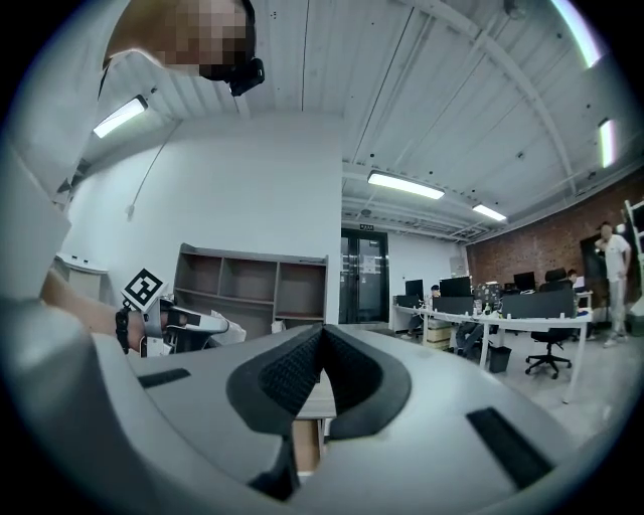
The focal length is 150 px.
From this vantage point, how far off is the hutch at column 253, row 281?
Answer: 85.2 cm
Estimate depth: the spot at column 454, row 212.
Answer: 289.5 cm
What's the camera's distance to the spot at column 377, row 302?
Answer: 365.6 cm
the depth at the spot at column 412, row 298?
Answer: 284.3 cm
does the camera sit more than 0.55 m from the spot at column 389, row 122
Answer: yes
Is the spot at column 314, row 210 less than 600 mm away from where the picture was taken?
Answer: no
